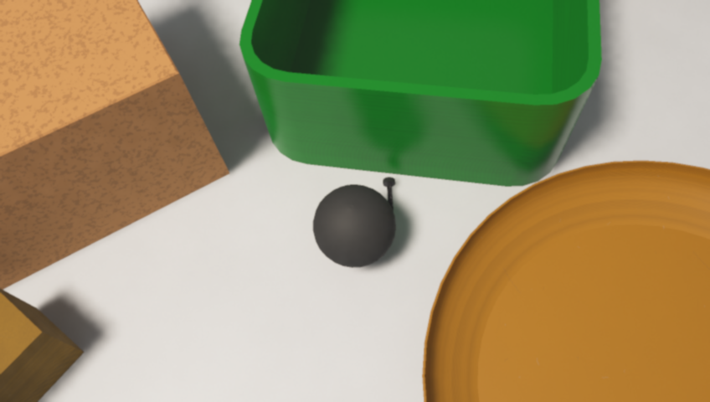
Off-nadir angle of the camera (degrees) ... 28
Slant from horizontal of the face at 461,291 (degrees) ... 32
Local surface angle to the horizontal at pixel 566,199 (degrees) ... 32
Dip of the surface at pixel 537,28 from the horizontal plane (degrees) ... 0
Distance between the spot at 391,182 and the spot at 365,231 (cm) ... 5.8
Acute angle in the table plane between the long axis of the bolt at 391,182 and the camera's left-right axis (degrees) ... 88
